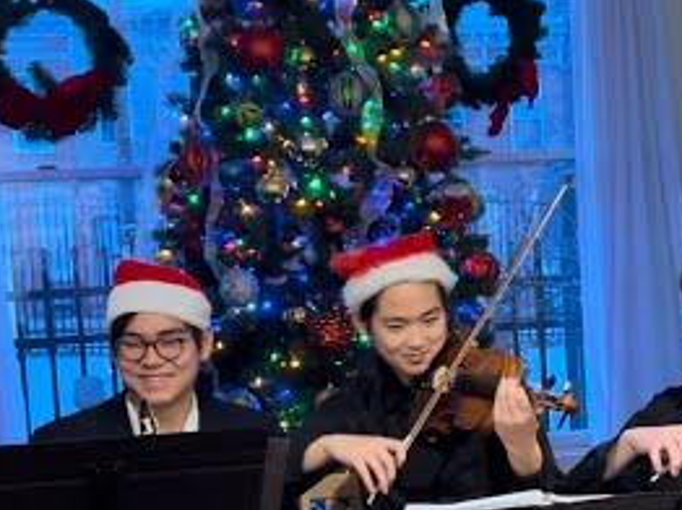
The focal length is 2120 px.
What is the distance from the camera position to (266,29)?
4.19 metres

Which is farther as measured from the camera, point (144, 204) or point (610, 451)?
point (144, 204)

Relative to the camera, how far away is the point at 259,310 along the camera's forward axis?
418cm

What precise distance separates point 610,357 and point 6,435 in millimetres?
1385

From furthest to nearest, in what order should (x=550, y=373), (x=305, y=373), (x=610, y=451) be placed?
(x=550, y=373) > (x=305, y=373) > (x=610, y=451)

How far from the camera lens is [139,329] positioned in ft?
10.4

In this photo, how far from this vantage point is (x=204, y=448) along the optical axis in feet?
8.70

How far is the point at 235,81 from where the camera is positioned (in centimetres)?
424

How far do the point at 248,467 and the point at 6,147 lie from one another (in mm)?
2282

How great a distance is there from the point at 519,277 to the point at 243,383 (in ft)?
3.26

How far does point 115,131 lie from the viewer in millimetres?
4838

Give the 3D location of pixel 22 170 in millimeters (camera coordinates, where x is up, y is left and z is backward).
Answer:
(186, 709, -4817)

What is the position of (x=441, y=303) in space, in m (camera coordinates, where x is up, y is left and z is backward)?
(-0.07, -0.15, -3.21)

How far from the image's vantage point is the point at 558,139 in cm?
497

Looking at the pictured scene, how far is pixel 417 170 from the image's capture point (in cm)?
424

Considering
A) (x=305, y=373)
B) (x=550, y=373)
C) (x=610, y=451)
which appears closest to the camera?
(x=610, y=451)

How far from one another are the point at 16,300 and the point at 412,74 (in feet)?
3.75

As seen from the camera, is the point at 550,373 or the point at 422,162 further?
the point at 550,373

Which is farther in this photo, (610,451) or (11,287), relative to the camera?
(11,287)

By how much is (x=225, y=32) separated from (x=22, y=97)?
456mm

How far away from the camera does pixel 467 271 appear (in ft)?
13.9

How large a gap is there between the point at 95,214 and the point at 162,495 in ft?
7.36

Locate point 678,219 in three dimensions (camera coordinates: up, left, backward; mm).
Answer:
(84, -785, -4909)
